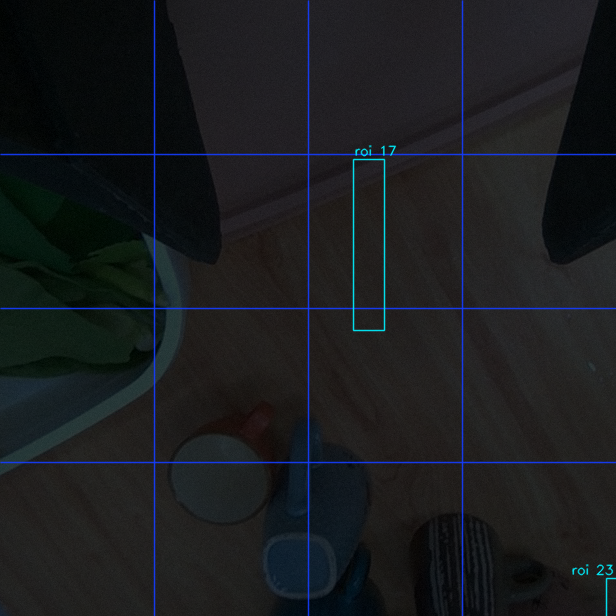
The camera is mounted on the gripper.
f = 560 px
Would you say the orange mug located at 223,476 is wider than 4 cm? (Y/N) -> Y
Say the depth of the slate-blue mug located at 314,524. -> Relative to the camera, the slate-blue mug located at 314,524 sits at a depth of 31.4 cm.
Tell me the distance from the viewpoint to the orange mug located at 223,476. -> From the viewpoint of this photo, the orange mug located at 223,476 is 34.4 cm away.
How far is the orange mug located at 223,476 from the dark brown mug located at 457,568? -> The vector from the orange mug located at 223,476 to the dark brown mug located at 457,568 has a length of 15.5 cm.
